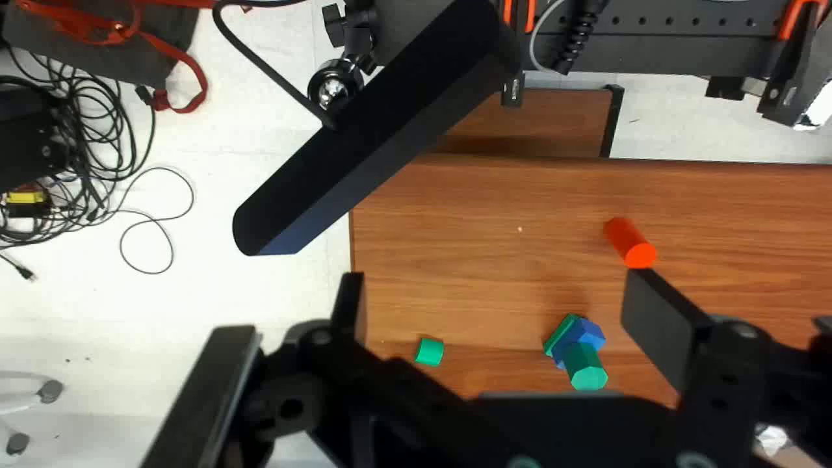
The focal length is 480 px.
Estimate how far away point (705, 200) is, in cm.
50.3
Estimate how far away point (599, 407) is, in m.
0.09
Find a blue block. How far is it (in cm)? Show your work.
Location: (585, 332)
Edges: (552, 353), (600, 328)
Size in the image = sqrt((600 - 552)^2 + (353 - 328)^2) = 54 px
Actual size ≈ 6.6 cm
Depth = focal length * actual size / size in the image = 480 * 6.6 / 54 = 58.7 cm
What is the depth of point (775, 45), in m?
0.48
